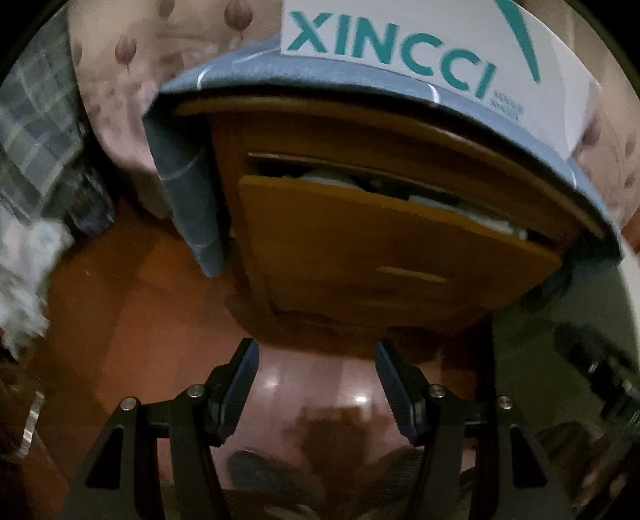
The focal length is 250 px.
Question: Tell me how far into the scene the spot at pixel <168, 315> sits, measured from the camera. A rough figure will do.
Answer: Roughly 51cm from the viewpoint.

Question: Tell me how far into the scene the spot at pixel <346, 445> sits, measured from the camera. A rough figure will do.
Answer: Roughly 42cm from the viewpoint.

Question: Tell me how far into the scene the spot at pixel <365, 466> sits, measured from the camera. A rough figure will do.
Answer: Roughly 40cm from the viewpoint.

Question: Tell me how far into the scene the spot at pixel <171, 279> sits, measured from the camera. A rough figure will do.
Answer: Roughly 56cm from the viewpoint.

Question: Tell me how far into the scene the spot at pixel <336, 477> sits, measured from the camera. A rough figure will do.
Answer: Roughly 38cm from the viewpoint.

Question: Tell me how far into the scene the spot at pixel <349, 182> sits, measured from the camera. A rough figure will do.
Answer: Roughly 25cm from the viewpoint.

